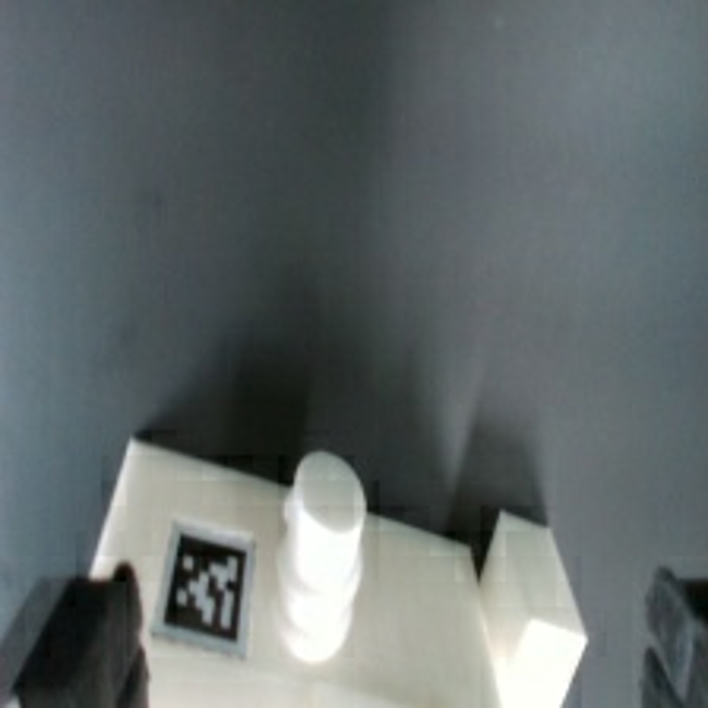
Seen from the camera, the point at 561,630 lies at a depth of 16 cm.
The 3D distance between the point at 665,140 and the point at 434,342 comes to 7 cm.
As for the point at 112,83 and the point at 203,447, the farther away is the point at 203,447.
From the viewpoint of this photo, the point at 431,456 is 17 cm away.
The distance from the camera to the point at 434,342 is 16 cm.
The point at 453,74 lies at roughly 14 cm from the camera.
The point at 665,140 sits 15 cm from the camera.
